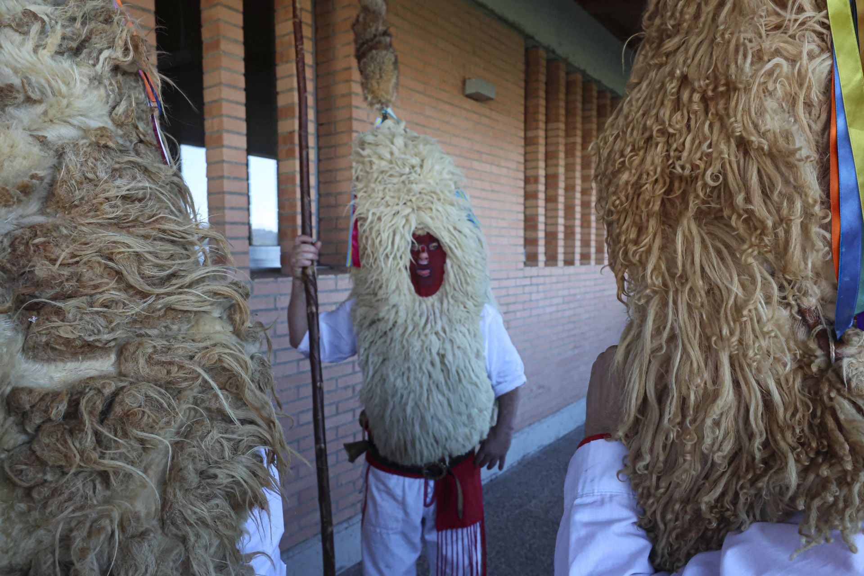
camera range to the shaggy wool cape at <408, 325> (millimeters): 1612
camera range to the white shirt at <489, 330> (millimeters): 1766
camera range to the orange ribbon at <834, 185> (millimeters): 730
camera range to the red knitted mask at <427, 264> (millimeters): 1638
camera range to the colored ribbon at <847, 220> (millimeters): 725
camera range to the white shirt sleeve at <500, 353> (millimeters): 1784
